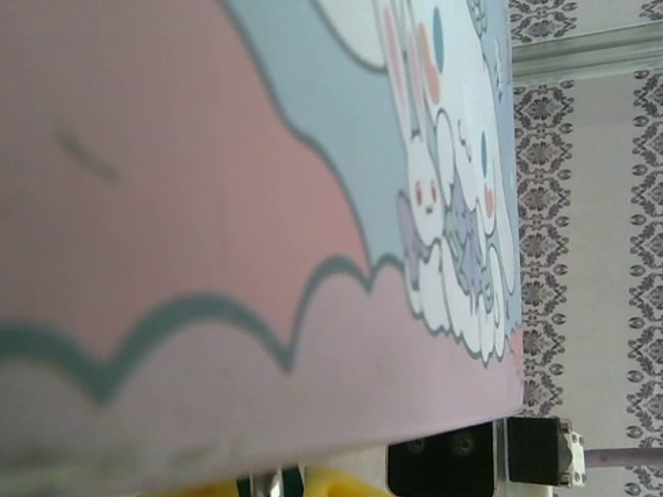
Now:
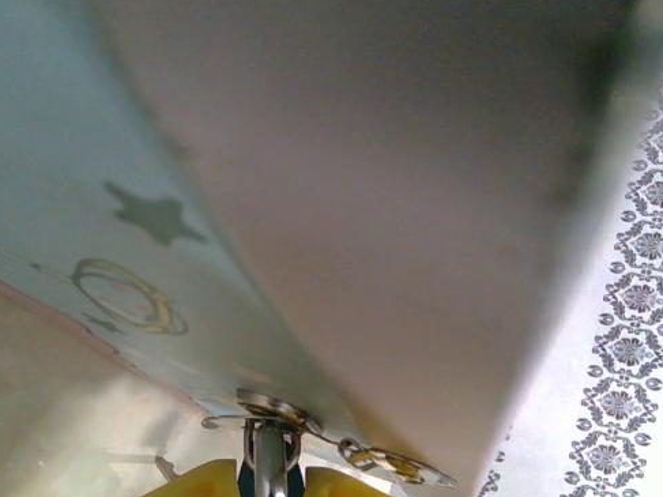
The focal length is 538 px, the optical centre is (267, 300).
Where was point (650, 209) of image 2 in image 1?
[658, 209]
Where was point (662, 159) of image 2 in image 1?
[661, 161]
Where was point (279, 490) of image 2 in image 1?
moved
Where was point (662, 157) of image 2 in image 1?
[660, 159]
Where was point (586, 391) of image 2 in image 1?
[630, 398]
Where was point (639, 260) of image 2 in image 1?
[658, 260]
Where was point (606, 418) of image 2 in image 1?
[656, 423]
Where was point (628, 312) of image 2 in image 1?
[657, 313]
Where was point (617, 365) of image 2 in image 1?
[656, 367]
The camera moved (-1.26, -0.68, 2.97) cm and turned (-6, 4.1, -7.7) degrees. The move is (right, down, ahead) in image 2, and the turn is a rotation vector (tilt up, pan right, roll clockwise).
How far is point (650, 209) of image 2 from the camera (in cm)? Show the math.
Same point in image 1: (658, 209)
Lens distortion: too large to triangulate
Depth ≈ 59.1 cm
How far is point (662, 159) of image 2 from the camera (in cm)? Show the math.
Same point in image 1: (661, 161)
Lens distortion: small
With the camera's turn undone = (661, 161) rotated by (6, -4.1, 7.7) degrees = (632, 159)
Disparity in x = 632 − 662 = -30 px
Pixels from centre = 632 − 267 = 365 px
Depth = (focal length × move right − pixels from centre × move ahead) / disparity = (538 × (-1.26) − 365 × 2.97) / (-30) = (-677.88 − 1084.05) / (-30) = -1761.93 / (-30) = 58.7 cm
